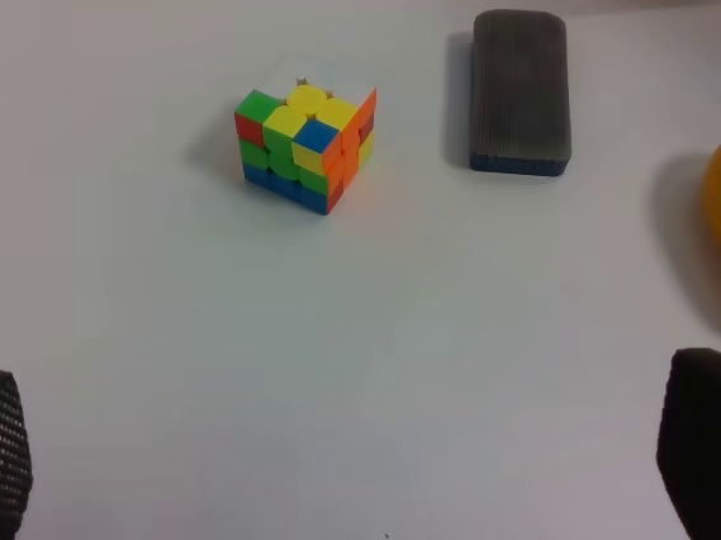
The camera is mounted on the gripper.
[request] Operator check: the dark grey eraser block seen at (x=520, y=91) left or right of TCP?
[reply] Right
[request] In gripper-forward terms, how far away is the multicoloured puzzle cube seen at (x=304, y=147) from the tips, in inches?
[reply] ~6.4in
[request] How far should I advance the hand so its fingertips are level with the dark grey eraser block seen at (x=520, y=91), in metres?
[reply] ~0.218m
